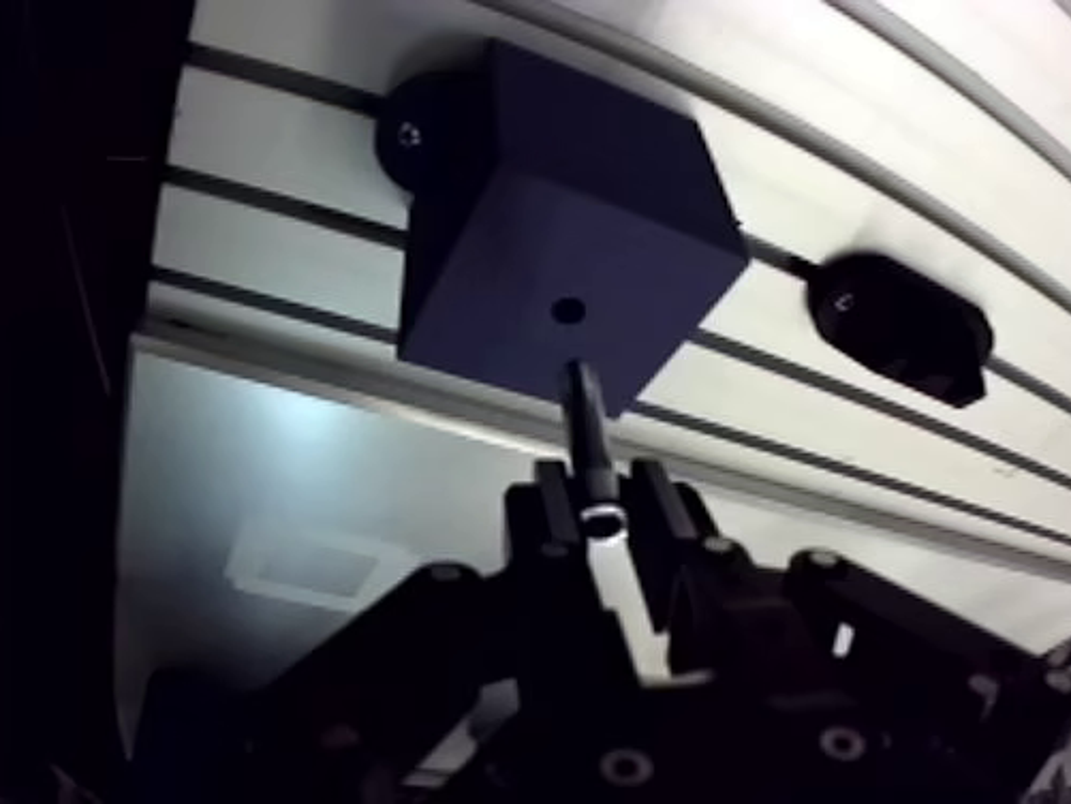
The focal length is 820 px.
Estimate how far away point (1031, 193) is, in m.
0.254
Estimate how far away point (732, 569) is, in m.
0.127
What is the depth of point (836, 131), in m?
0.245
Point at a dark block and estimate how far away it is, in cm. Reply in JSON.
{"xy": [576, 240], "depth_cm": 20.4}
